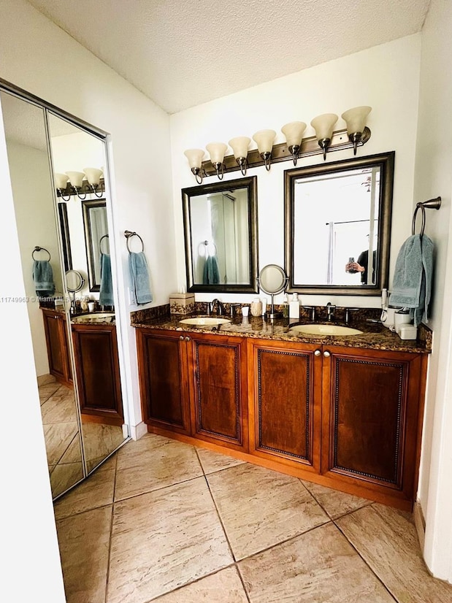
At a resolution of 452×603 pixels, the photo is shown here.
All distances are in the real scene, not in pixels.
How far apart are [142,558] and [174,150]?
2819 mm

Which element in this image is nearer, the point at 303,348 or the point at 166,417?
the point at 303,348

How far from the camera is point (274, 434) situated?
171 cm

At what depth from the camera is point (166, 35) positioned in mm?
1582

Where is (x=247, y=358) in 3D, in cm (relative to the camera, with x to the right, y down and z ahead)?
(14, 37, 172)

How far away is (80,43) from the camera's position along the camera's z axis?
164 cm

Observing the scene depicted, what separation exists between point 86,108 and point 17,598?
232cm

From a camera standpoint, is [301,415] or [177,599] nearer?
[177,599]

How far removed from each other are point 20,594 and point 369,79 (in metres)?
2.93

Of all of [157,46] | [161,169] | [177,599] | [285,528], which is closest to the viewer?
[177,599]

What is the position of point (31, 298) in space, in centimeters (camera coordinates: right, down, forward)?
(-102, -2, 140)

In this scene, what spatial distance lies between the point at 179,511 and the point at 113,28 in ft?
9.13

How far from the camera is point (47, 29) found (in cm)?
147

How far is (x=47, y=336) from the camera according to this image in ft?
4.95

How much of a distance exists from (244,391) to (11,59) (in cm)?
220

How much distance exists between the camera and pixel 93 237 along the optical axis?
5.89 feet

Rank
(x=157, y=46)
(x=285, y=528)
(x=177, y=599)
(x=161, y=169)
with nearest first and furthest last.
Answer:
(x=177, y=599) < (x=285, y=528) < (x=157, y=46) < (x=161, y=169)

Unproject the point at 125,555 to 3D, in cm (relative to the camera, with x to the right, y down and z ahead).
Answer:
(-47, 120, 126)

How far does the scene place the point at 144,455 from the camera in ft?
6.40

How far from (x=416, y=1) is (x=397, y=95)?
0.40m

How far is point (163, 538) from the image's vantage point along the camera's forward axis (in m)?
1.34

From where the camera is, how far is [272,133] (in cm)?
190
